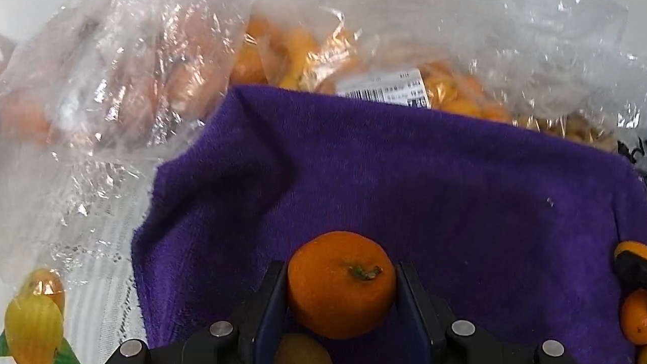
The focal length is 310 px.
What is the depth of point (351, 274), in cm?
9.9
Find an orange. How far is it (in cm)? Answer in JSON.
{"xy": [341, 280], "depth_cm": 9.8}
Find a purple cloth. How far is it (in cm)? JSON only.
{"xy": [510, 223], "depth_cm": 17.1}
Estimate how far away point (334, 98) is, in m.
0.162
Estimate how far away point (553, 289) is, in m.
0.148
